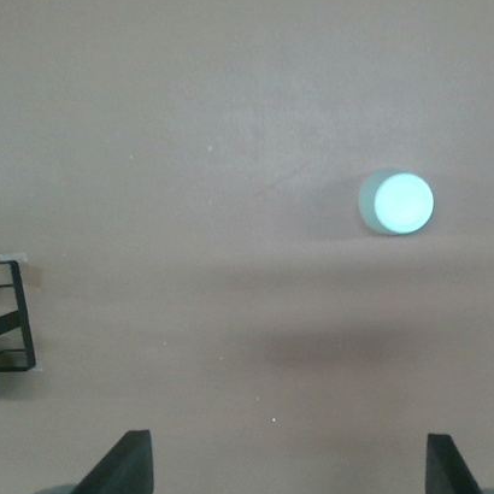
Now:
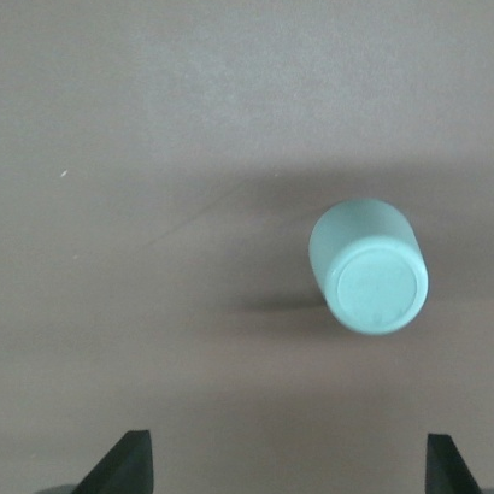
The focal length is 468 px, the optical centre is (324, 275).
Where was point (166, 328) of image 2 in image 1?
[264, 250]
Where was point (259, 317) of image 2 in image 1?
[325, 244]
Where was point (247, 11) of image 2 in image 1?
[327, 55]
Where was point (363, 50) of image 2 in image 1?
[393, 77]
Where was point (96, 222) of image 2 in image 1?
[227, 179]
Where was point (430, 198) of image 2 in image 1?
[435, 166]
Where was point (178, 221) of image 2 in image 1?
[278, 179]
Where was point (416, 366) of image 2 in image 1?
[427, 281]
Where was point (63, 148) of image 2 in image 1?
[212, 133]
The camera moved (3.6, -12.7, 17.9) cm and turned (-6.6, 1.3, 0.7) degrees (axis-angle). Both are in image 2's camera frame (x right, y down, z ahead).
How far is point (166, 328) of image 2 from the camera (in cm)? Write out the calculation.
Same point in image 1: (264, 250)
Lens distortion: small
With the camera's turn undone = (264, 250) rotated by (6.6, -1.3, -0.7) degrees = (252, 196)
Shift in y = 196 - 328 = -132 px
Pixels from centre = 196 - 275 = -79 px
Depth = (focal length × move down - pixels from centre × move ahead) / shift = (468 × (-12.7) - (-79) × 17.9) / (-132) = (-5943.6 - (-1414.1)) / (-132) = -4529.5 / (-132) = 34.3 cm
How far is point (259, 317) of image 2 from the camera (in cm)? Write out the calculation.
Same point in image 1: (325, 244)
Lens distortion: small
With the camera's turn undone = (325, 244) rotated by (6.6, -1.3, -0.7) degrees = (314, 189)
Shift in y = 189 - 317 = -128 px
Pixels from centre = 189 - 275 = -86 px
Depth = (focal length × move down - pixels from centre × move ahead) / shift = (468 × (-12.7) - (-86) × 17.9) / (-128) = (-5943.6 - (-1539.4)) / (-128) = -4404.2 / (-128) = 34.4 cm
